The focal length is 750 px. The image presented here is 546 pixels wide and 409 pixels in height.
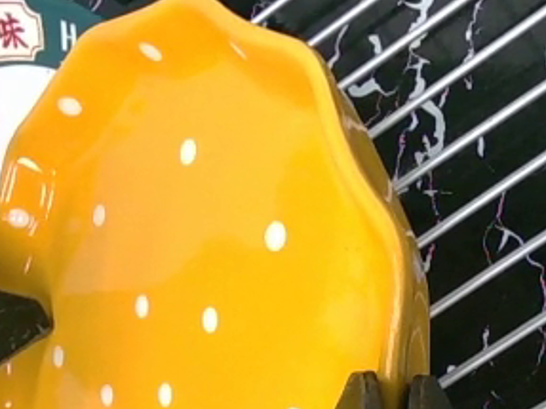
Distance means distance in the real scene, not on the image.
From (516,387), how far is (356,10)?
18.4 centimetres

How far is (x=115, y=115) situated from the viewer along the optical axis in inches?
9.52

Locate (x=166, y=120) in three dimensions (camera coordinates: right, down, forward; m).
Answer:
(-0.029, -0.023, 0.224)

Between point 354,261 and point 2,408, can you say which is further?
point 2,408

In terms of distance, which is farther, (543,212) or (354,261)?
(543,212)

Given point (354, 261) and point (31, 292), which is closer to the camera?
point (354, 261)

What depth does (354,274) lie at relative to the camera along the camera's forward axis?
0.162 meters

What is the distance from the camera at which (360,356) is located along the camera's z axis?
15.8 centimetres

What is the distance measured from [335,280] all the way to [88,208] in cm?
11.1

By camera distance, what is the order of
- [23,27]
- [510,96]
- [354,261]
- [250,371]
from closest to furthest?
[354,261]
[250,371]
[510,96]
[23,27]

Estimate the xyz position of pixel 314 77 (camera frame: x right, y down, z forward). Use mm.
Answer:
(9, -27, 163)

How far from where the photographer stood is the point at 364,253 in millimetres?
158

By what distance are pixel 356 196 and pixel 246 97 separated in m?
0.061

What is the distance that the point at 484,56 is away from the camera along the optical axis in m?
0.301

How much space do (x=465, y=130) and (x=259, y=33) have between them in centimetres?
15.5

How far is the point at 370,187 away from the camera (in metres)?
0.146

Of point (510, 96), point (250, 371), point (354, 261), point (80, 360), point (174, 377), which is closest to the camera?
point (354, 261)

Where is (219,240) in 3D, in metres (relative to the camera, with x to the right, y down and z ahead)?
(-0.014, 0.010, 0.203)

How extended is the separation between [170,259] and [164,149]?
3.2cm

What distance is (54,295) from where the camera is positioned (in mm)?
262

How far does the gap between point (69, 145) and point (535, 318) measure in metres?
0.178

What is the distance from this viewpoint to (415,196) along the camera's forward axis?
31.5cm

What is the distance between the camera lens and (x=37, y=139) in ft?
0.842
